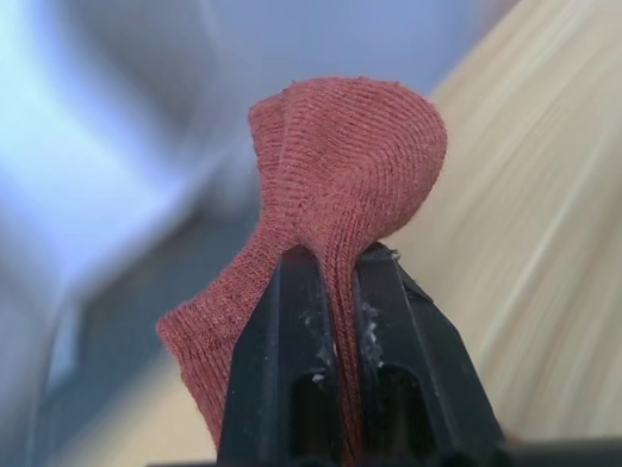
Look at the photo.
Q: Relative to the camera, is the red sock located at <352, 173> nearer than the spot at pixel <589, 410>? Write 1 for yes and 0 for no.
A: 1
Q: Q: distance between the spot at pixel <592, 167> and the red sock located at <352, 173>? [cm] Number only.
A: 20.7
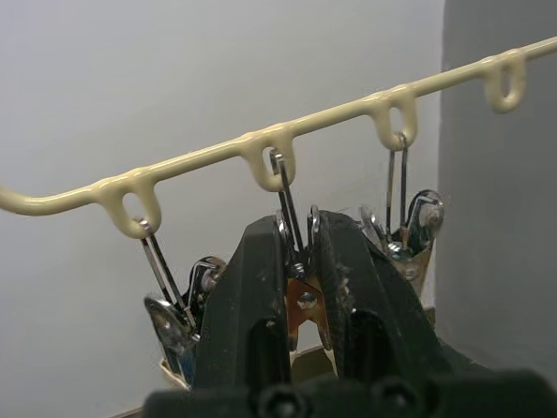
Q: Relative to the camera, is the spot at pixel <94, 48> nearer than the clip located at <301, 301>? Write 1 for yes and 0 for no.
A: 0
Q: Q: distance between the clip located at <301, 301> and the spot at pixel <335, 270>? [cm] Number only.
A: 3.4
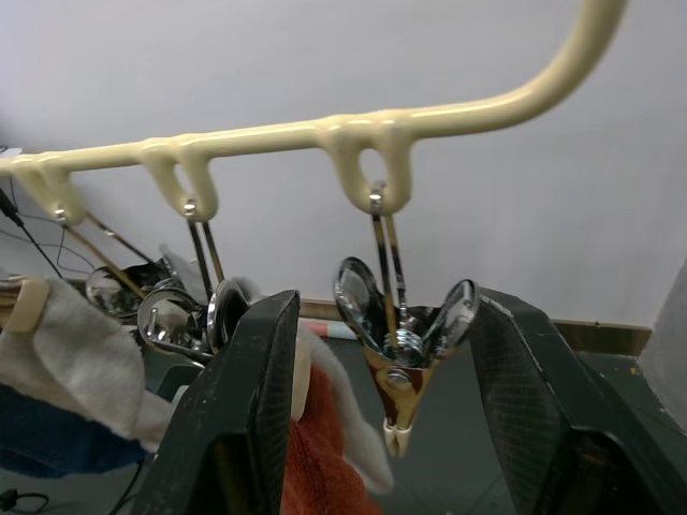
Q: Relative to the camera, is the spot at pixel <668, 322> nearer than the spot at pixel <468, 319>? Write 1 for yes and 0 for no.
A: 0
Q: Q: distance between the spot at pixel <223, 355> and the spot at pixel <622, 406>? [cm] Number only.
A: 6.4
